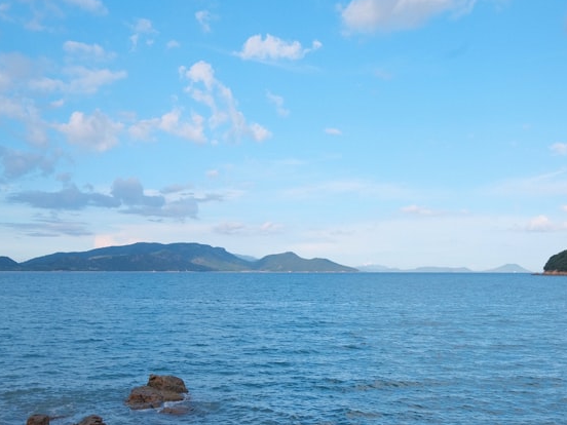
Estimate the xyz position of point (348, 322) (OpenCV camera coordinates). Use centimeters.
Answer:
(761, 1302, 6725)

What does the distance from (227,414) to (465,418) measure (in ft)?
31.9

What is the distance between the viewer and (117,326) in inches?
2417

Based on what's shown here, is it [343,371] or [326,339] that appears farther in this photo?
[326,339]

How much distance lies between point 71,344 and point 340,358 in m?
21.7

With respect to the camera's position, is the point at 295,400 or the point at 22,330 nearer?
the point at 295,400

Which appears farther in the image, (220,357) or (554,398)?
(220,357)

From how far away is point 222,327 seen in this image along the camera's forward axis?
6106cm

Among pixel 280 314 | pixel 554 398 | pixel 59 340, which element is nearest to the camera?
pixel 554 398

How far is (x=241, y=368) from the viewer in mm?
35966

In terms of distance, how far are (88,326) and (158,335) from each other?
34.2ft

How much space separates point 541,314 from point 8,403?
6584cm

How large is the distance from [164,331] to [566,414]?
41.7m

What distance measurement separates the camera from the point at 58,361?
124ft

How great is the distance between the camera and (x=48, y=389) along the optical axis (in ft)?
96.1

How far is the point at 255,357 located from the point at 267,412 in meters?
15.8

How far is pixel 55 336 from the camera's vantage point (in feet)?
168

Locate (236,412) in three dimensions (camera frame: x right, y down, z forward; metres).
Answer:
(-1.98, 8.55, 24.56)

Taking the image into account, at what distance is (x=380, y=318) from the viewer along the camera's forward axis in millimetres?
72075

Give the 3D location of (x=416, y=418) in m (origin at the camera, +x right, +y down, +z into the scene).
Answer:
(5.38, 8.37, 23.15)

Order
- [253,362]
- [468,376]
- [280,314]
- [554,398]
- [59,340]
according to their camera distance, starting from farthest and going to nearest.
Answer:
[280,314] → [59,340] → [253,362] → [468,376] → [554,398]

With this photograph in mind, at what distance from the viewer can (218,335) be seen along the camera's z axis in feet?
179

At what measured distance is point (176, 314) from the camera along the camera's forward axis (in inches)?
3041
